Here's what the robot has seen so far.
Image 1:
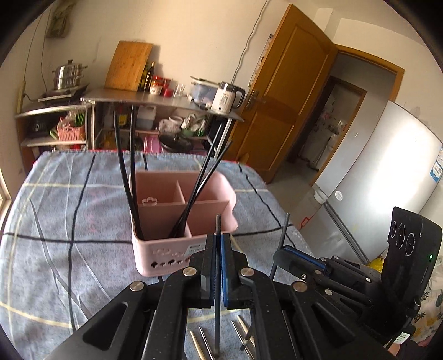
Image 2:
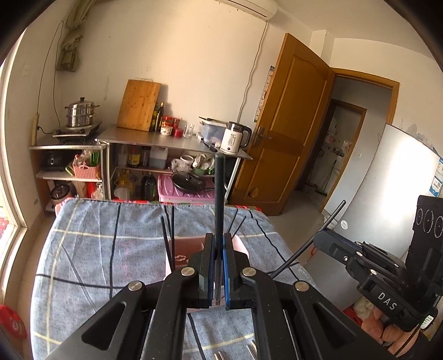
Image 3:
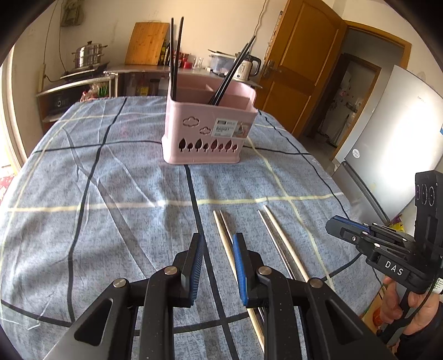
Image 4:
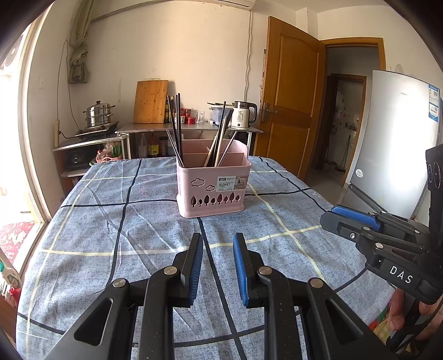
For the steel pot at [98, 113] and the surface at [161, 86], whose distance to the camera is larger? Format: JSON {"estimate": "surface at [161, 86]"}
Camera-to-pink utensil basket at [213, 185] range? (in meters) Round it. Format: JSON {"estimate_m": 0.33}
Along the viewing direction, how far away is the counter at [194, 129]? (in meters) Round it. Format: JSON {"estimate_m": 1.23}
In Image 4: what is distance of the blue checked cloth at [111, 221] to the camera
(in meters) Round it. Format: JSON {"estimate_m": 0.30}
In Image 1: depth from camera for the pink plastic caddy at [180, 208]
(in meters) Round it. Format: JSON {"estimate_m": 0.23}
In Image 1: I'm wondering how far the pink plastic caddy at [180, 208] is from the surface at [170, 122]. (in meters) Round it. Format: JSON {"estimate_m": 1.34}
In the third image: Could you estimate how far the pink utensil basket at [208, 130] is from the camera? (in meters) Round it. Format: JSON {"estimate_m": 0.26}
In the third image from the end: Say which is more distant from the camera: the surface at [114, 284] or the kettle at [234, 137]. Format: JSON {"estimate": "kettle at [234, 137]"}
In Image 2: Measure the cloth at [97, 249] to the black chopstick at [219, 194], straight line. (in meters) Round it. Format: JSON {"estimate_m": 0.42}
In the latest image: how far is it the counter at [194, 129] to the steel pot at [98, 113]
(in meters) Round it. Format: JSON {"estimate_m": 0.84}
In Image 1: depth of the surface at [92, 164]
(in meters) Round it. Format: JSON {"estimate_m": 0.37}
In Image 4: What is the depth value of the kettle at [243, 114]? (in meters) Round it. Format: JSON {"estimate_m": 1.27}
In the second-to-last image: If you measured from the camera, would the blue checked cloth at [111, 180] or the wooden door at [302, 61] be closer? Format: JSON {"estimate": "blue checked cloth"}
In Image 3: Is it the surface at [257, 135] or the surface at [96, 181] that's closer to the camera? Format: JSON {"estimate": "surface at [96, 181]"}
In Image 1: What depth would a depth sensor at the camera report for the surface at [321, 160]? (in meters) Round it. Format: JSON {"estimate_m": 3.47}
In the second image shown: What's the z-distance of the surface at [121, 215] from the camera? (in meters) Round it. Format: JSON {"estimate_m": 0.46}
